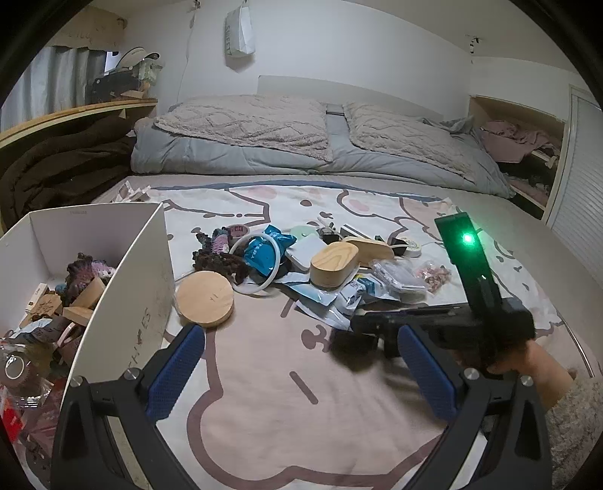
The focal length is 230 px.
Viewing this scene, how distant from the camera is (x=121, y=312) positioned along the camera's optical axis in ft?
0.40

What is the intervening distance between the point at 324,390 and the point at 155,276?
19.0 centimetres

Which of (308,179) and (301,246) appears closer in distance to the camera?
(301,246)

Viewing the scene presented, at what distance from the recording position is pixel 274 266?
28.2 cm

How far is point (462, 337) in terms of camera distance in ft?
0.40

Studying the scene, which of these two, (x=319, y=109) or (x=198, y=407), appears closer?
(x=198, y=407)

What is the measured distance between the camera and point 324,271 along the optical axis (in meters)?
0.27

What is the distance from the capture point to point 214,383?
0.18 metres

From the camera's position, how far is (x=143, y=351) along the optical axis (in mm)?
151

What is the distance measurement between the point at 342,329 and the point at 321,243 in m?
0.15

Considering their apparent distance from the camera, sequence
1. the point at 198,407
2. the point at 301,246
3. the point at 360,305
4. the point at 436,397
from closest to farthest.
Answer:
1. the point at 436,397
2. the point at 198,407
3. the point at 360,305
4. the point at 301,246

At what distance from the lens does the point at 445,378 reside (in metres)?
0.06

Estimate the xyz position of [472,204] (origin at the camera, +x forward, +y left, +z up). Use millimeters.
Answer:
(718, -689, 216)

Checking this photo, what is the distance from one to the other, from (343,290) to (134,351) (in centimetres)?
22.8

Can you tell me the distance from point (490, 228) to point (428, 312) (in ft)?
1.99

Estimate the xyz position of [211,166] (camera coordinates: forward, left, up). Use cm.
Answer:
(70.1, 29.6, 31.3)

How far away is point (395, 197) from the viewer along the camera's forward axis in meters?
0.57
